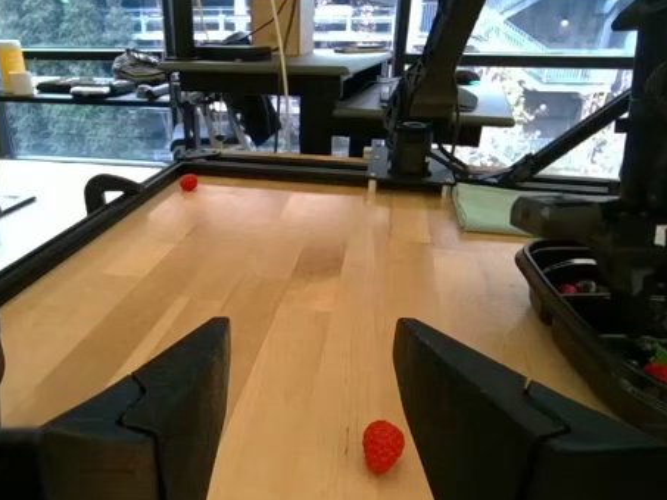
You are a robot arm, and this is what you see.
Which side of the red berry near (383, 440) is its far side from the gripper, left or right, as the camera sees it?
Right
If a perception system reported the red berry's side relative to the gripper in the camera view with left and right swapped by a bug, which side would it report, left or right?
Left
